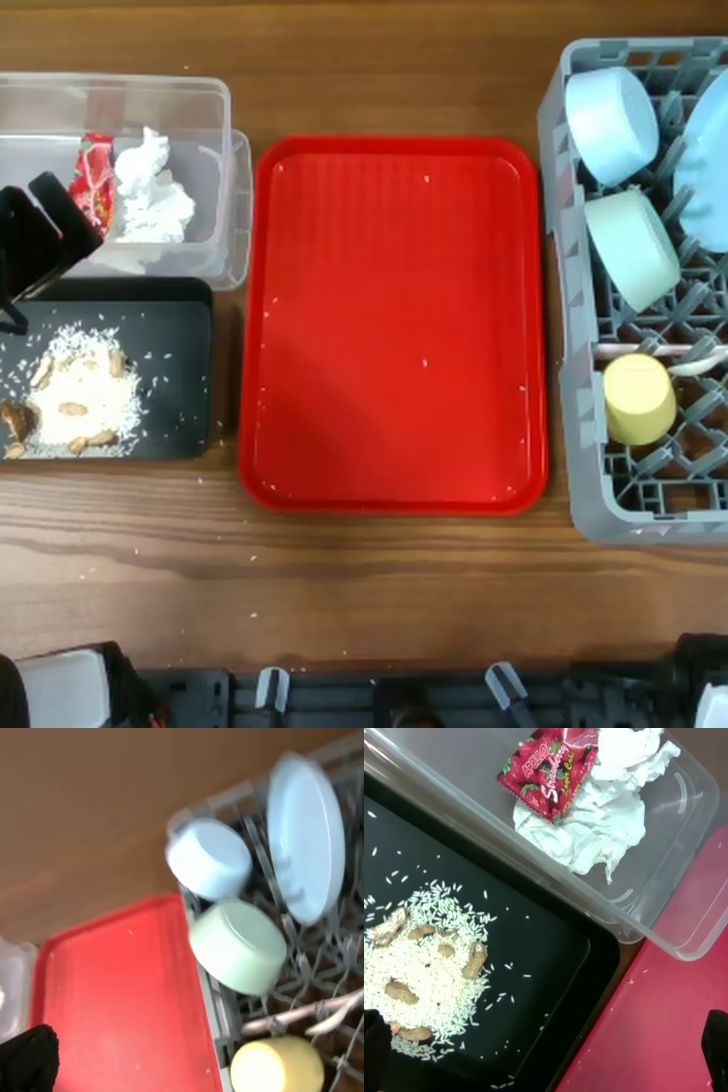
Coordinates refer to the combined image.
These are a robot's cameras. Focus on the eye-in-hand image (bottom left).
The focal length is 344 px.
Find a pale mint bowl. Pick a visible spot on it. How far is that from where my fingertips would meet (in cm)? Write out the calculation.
Where the fingertips would meet: at (218, 1042), depth ≈ 9.5 cm
Pale mint bowl: at (239, 943), depth ≈ 35.6 cm
Ahead = object depth − fingertip depth = 35.6 − 9.5 = 26.1 cm
Right of the fingertips ≈ 2.1 cm
Down from the fingertips ≈ -0.7 cm
Distance = √(ahead² + right² + down²) = √(26.1² + 2.1² + (-0.7)²) = 26.2 cm
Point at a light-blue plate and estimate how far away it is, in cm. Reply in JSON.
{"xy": [308, 833], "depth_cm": 42.3}
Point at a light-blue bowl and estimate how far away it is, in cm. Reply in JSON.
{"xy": [209, 861], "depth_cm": 43.2}
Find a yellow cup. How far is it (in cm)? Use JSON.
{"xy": [275, 1071], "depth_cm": 30.8}
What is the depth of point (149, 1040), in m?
0.476
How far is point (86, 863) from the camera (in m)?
0.691
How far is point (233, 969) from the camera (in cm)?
36.1
